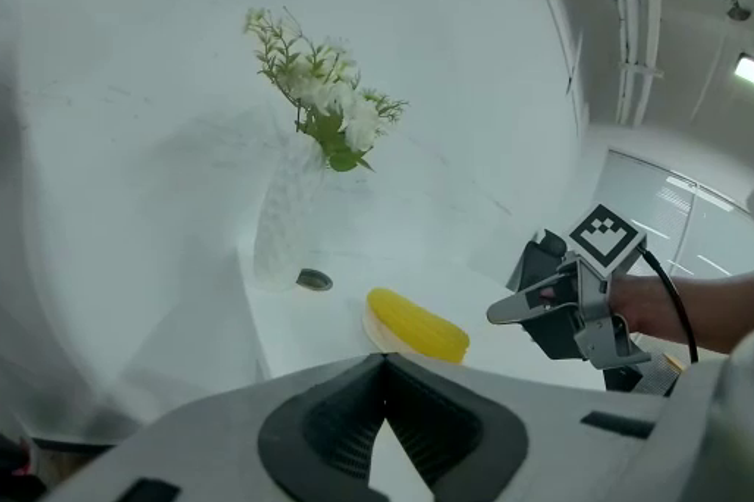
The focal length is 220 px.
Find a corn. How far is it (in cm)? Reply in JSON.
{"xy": [417, 323], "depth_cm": 28.0}
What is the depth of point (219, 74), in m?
0.23
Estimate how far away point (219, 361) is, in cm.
41.7
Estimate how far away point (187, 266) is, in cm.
31.6
